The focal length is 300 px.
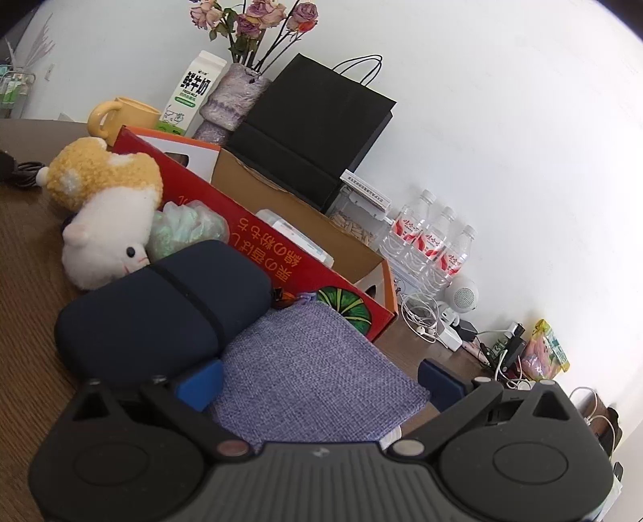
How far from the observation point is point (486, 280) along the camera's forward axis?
663mm

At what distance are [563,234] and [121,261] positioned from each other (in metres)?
0.884

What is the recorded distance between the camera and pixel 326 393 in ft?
0.419

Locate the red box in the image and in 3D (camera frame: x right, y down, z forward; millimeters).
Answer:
(281, 257), at (-32, -26, 233)

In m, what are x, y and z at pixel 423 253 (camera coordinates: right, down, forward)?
(0.220, -0.078, 0.622)

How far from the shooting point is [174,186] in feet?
0.750

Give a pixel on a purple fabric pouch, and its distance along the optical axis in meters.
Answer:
(317,373), 0.136 meters

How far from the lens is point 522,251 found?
62.6 cm

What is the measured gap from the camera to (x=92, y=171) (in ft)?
0.503

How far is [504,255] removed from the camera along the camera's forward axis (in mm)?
638

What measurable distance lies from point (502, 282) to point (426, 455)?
2.447ft

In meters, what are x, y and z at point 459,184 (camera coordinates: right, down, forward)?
(0.320, -0.245, 0.614)

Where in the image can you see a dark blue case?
(160, 313)

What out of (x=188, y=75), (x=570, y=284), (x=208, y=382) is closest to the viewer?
(x=208, y=382)

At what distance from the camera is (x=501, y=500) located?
0.035 meters

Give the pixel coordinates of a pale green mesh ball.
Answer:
(186, 229)

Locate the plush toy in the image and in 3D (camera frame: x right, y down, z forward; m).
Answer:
[105,200], at (-0.139, -0.057, 0.148)

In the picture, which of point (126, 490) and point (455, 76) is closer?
point (126, 490)

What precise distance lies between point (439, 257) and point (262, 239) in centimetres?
50.0

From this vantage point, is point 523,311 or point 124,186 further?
point 523,311

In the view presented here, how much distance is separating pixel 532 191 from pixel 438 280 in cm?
35.0

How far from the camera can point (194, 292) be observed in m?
0.156
